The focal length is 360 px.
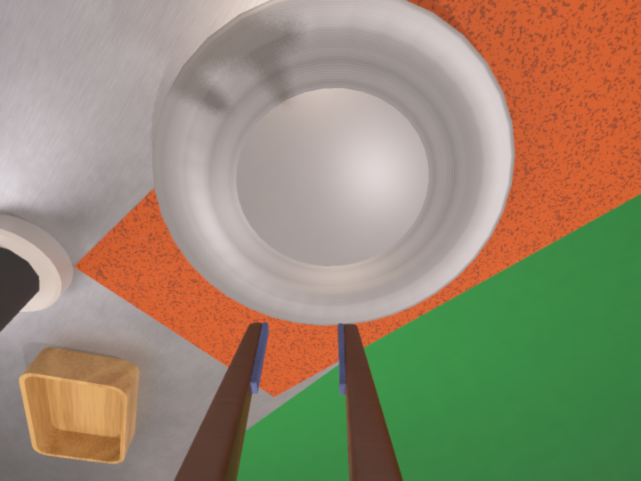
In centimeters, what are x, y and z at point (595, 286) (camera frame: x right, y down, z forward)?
(105.9, 17.7, 140.5)

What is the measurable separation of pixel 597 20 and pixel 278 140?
214mm

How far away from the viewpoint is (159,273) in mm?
326

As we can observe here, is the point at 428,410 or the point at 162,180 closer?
the point at 162,180

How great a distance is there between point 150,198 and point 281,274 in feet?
0.400

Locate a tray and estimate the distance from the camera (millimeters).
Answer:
[80, 407], 429 millimeters

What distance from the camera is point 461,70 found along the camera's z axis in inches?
8.74

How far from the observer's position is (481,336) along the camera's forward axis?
1546 millimetres

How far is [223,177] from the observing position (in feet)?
0.886

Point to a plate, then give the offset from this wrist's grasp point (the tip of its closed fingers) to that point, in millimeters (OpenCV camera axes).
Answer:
(333,158), offset (17, -98, 107)

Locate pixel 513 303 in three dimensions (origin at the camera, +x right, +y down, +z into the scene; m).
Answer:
(0.765, 0.249, 1.446)

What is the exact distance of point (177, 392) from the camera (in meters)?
0.422

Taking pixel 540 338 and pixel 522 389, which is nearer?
pixel 540 338

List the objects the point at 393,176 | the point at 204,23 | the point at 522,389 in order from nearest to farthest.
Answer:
the point at 204,23, the point at 393,176, the point at 522,389

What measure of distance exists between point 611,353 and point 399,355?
3.099 feet

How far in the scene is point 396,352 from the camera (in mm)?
1592

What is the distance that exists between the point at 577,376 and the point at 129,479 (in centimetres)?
191.0

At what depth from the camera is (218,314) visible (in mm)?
355

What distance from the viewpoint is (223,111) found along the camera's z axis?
0.240 meters
